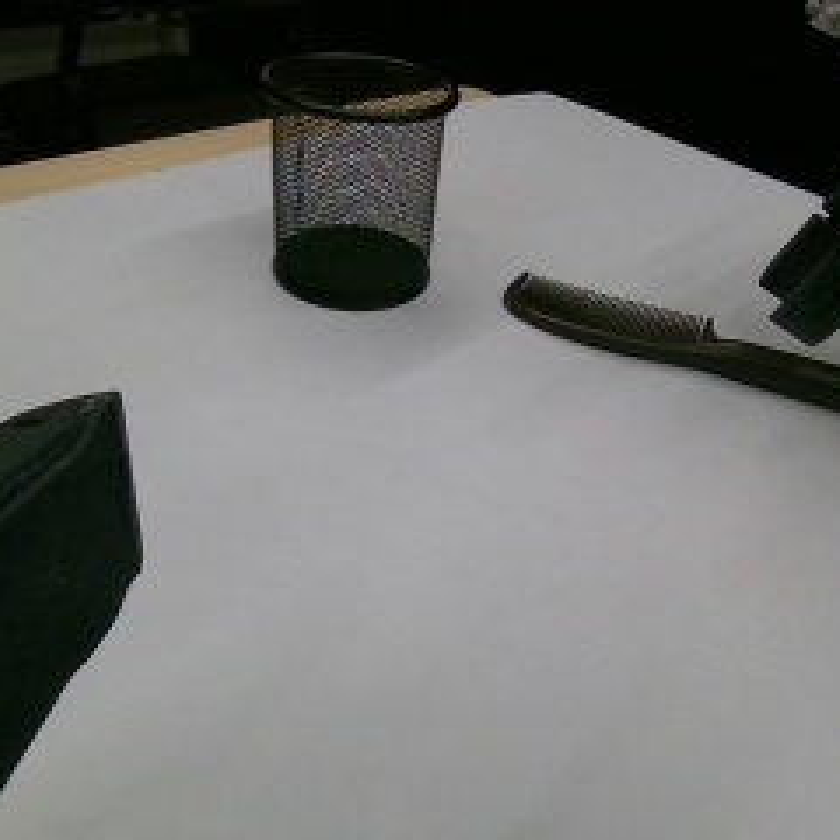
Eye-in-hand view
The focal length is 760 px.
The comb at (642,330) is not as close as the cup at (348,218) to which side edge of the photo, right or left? Left.
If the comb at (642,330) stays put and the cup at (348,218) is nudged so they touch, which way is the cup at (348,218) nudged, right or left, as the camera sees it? Right.
